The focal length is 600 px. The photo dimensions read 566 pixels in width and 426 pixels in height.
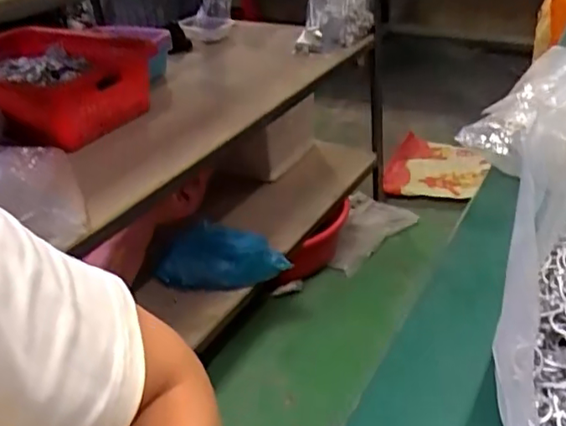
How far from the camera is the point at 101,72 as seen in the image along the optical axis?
1295mm

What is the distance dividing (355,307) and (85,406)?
4.210 feet

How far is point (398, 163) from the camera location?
1967 mm

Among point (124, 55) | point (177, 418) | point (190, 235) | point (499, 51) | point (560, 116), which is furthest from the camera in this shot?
point (499, 51)

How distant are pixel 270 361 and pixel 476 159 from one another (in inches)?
33.97

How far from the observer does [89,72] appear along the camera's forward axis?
1.300 meters

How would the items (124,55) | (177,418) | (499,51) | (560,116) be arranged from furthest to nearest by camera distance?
(499,51) → (124,55) → (177,418) → (560,116)

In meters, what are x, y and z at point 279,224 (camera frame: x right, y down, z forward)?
(-0.011, 0.032, 1.707)

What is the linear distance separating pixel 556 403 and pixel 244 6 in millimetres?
2551

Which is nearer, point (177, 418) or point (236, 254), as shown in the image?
point (177, 418)

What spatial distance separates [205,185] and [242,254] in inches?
16.00

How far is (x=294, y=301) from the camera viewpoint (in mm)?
1577

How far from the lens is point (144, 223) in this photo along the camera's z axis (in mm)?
1475

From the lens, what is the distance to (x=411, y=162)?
195.8 cm

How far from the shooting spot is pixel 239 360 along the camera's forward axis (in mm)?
1446

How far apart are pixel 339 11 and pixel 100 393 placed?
1.216 m

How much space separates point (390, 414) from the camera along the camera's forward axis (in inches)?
18.34

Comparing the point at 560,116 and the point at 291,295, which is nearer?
the point at 560,116

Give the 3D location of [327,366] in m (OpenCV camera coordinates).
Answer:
(0.103, 0.352, 1.374)

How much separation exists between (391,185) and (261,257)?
88.0 cm

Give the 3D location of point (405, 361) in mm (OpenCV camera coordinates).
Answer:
(104, 126, 508)

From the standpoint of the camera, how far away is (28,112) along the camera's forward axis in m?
1.150

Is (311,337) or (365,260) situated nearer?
(311,337)
